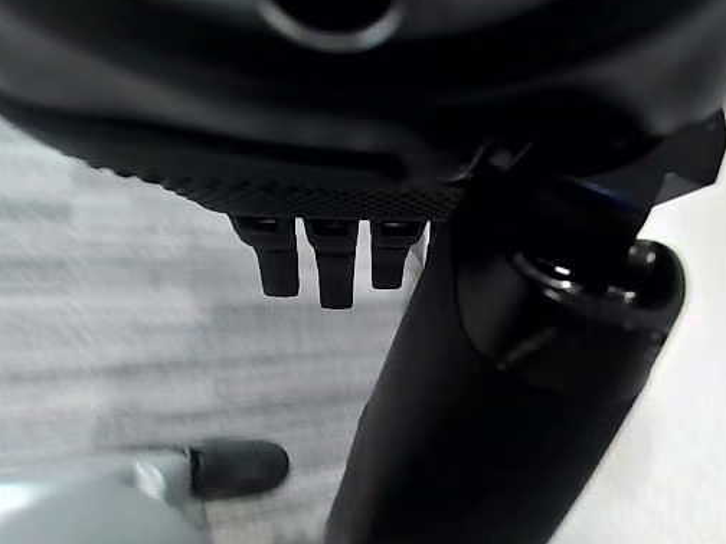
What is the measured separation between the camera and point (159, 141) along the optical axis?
0.199 ft

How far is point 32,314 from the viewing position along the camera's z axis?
0.54 m

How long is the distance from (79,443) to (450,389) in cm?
57.6

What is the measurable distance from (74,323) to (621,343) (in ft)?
2.04

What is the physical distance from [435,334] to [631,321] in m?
0.03

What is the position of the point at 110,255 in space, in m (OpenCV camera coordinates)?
(-0.322, -0.020, 0.581)

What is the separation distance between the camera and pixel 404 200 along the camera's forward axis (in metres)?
0.07

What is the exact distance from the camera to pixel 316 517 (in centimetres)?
52.5

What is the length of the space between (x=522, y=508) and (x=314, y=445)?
52.0 centimetres

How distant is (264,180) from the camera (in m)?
0.07

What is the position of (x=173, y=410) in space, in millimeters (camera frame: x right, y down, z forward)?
(-228, 169, 533)

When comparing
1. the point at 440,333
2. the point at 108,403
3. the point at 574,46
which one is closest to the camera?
the point at 574,46

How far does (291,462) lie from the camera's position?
53.9 cm

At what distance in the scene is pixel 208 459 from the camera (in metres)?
0.52

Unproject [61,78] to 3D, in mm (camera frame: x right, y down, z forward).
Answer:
(-34, -22, 52)

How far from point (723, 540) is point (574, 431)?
12.38 inches

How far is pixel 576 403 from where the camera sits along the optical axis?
0.207 feet

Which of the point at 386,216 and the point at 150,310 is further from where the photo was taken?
the point at 150,310

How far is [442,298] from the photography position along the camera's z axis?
0.07 m

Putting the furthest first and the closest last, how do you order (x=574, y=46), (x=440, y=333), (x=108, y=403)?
(x=108, y=403) > (x=440, y=333) > (x=574, y=46)

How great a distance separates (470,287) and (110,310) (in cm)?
59.5

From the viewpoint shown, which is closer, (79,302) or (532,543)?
(532,543)

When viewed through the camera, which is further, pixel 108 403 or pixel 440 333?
pixel 108 403
